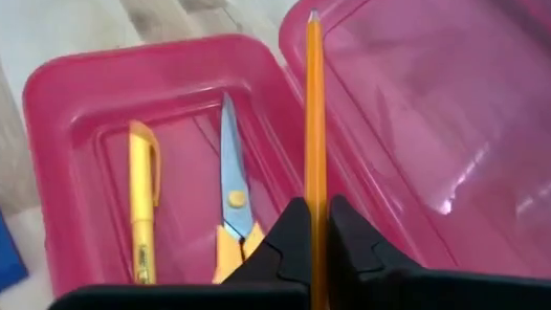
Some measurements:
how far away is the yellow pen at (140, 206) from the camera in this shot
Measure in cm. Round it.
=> 18
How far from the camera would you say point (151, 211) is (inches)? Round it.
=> 7
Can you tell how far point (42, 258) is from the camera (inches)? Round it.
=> 7
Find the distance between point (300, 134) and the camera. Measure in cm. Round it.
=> 23
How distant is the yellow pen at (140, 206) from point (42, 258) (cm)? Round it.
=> 6
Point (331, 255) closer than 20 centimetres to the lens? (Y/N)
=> Y
